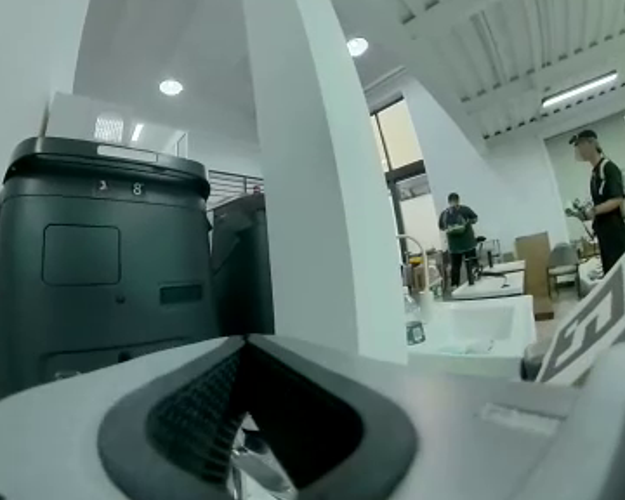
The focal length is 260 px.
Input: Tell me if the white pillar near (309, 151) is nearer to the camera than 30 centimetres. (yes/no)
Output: No
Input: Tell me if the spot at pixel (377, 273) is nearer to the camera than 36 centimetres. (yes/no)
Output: No
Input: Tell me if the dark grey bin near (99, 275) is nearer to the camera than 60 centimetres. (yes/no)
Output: Yes
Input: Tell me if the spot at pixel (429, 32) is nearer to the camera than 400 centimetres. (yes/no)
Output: Yes
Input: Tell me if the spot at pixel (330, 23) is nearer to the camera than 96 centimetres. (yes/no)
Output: Yes
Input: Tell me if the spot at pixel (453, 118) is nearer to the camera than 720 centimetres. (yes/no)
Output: Yes
